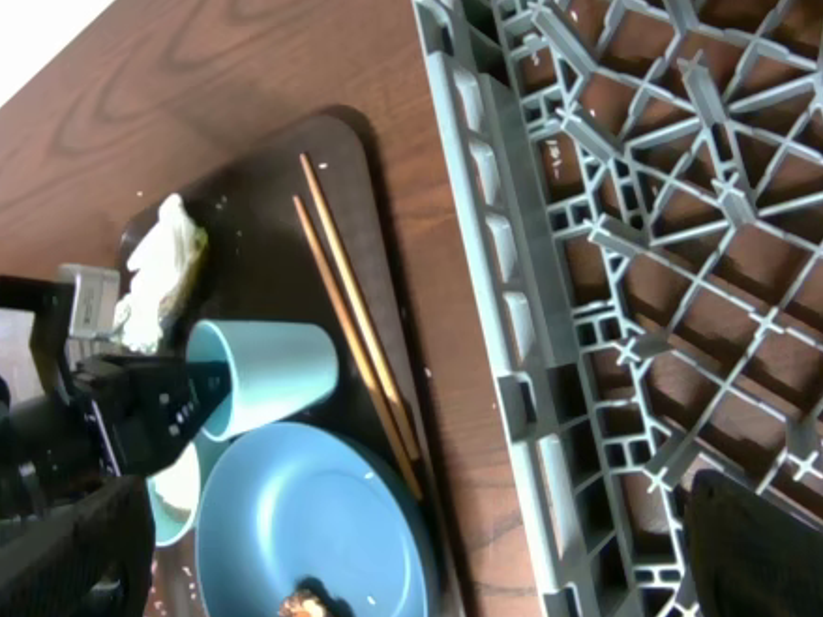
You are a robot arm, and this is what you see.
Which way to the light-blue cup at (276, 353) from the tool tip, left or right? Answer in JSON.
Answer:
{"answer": "left"}
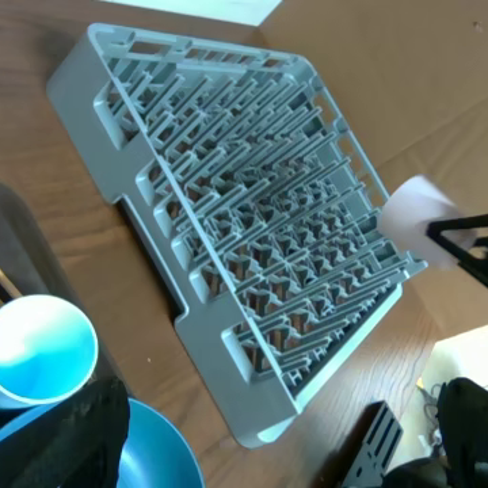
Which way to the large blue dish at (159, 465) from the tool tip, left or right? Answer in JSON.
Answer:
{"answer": "left"}
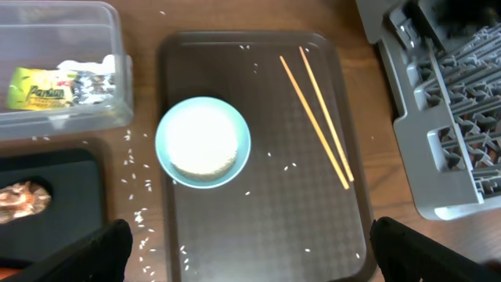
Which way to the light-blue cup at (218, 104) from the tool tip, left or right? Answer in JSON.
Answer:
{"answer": "left"}
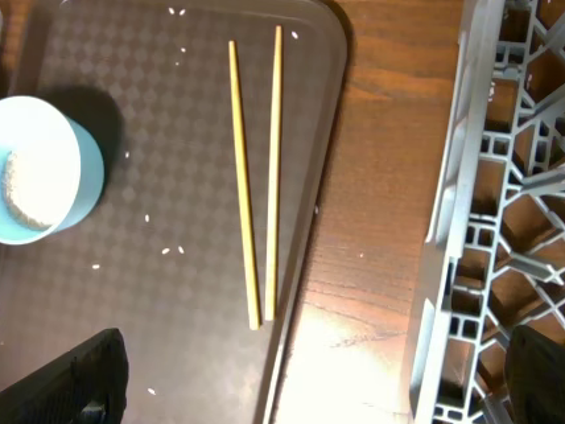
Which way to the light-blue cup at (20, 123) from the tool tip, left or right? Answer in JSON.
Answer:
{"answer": "left"}
